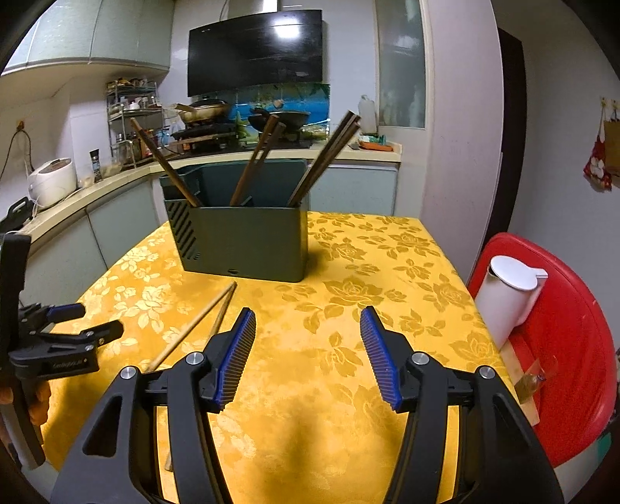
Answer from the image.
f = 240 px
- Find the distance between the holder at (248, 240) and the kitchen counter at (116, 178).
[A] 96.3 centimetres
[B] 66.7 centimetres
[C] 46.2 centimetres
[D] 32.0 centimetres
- A
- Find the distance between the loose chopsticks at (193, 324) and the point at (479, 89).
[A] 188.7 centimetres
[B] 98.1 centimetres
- B
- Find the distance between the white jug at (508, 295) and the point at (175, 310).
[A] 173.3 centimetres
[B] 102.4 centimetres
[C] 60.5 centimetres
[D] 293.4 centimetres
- C
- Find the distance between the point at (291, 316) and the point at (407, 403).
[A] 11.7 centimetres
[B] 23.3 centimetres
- B
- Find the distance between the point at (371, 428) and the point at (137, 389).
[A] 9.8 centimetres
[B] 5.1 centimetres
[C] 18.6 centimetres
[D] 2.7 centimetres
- C
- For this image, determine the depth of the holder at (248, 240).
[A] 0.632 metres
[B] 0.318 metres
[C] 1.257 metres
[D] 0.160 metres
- B
